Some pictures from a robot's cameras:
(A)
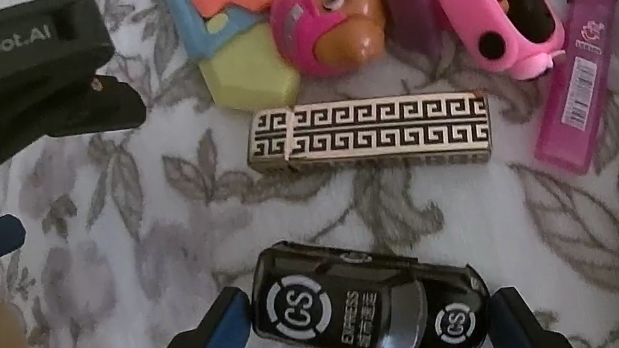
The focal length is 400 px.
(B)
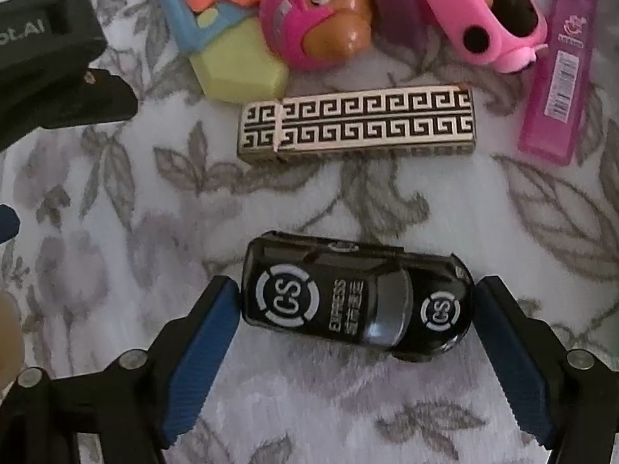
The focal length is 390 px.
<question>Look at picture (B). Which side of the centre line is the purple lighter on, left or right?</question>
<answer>right</answer>
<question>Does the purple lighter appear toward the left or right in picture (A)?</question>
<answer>right</answer>
